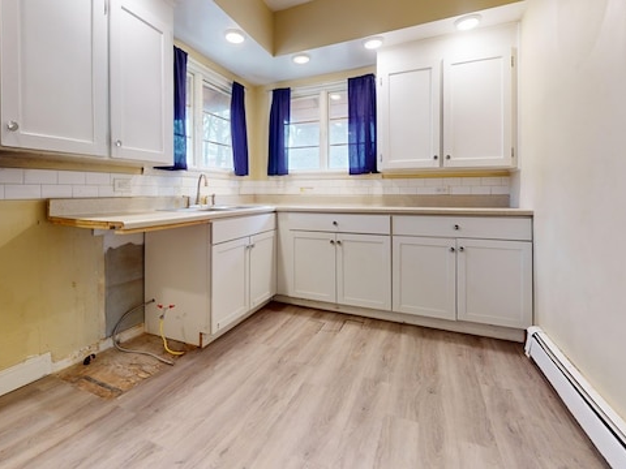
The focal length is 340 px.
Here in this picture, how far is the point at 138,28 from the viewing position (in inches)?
79.1

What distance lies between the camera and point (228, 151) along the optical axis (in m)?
3.55

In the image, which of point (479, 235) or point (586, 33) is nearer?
point (586, 33)

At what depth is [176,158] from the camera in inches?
105

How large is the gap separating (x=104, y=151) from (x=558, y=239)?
2.62 m

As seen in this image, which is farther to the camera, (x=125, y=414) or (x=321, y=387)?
(x=321, y=387)

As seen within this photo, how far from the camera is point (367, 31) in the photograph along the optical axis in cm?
280

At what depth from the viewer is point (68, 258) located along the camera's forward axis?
6.56ft

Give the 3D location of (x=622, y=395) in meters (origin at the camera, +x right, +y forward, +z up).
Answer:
(1.21, 1.37, -0.63)

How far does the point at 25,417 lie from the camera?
153cm

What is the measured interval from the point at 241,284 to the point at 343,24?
2.36m

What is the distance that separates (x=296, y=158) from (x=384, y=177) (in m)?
1.03

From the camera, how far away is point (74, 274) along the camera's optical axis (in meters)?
2.04

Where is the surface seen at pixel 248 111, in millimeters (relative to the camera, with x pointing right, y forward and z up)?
(-738, 3767, 1393)

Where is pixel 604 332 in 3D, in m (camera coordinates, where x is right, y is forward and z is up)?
(1.25, 1.50, -0.42)

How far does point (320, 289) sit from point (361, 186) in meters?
1.17

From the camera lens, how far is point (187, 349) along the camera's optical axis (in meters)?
2.28

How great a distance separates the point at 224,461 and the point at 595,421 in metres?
1.53

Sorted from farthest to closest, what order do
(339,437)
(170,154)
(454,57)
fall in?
1. (454,57)
2. (170,154)
3. (339,437)

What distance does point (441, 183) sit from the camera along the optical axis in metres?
3.18

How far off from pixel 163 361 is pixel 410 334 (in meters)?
1.79

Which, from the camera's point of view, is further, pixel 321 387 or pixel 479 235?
pixel 479 235

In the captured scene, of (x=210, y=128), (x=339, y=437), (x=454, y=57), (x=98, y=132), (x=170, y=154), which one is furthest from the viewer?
(x=210, y=128)
